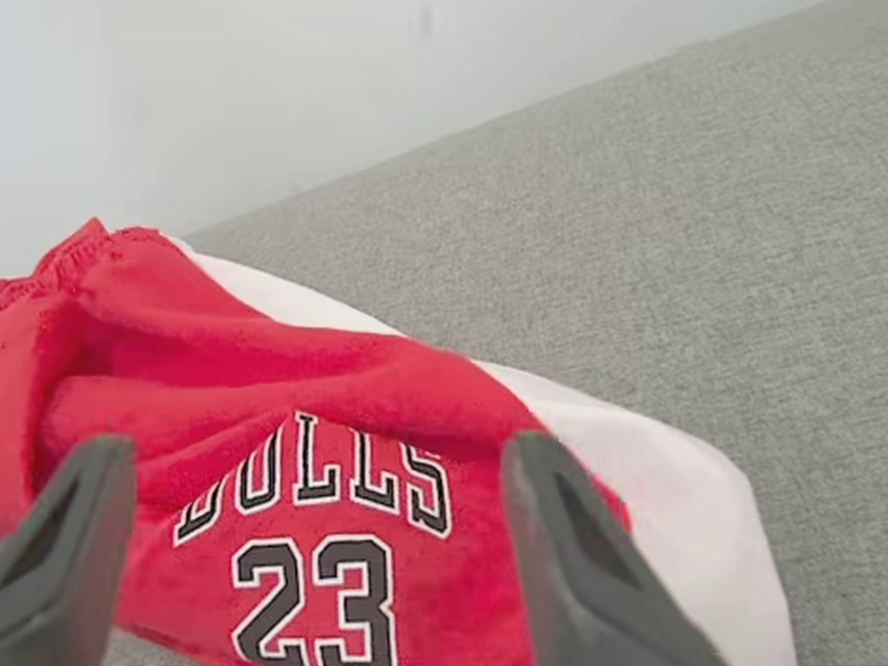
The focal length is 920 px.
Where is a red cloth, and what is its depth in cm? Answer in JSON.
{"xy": [318, 576], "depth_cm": 18.9}
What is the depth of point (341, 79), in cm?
54.8
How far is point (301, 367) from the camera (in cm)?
23.6
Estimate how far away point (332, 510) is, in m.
0.193
